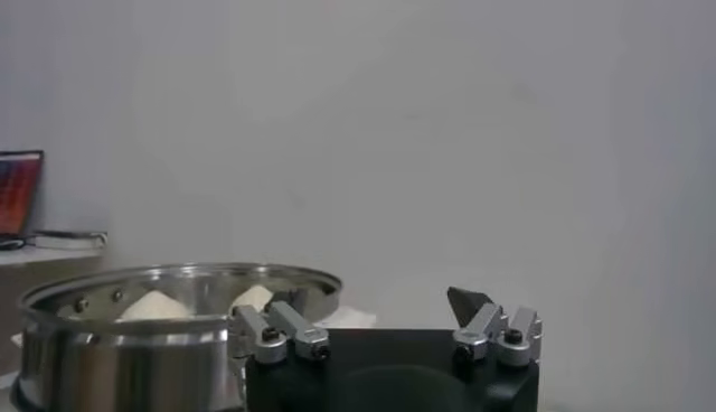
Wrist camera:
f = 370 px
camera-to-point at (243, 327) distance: 15.8 centimetres
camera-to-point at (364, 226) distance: 64.8 centimetres
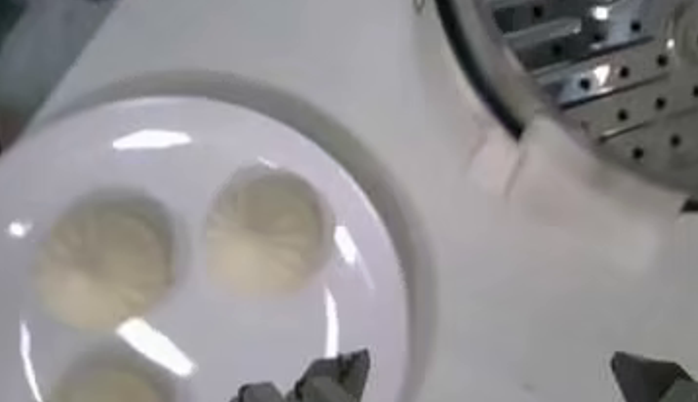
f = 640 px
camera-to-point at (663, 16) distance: 34.4 centimetres
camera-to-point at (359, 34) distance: 49.3 centimetres
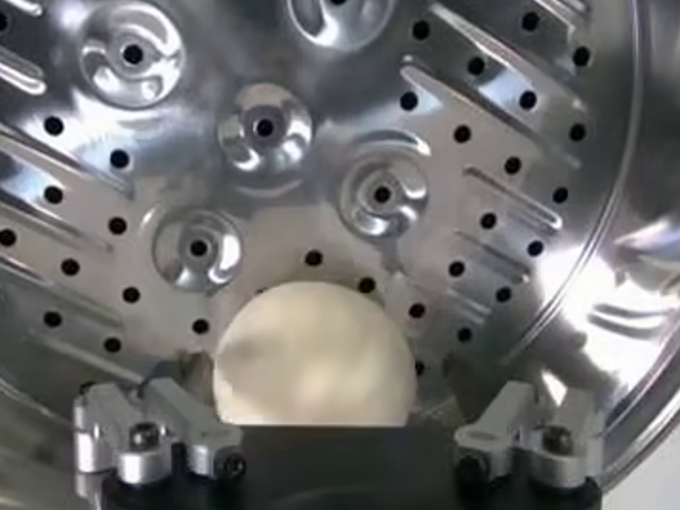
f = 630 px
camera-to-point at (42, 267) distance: 22.6 centimetres
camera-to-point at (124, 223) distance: 22.5 centimetres
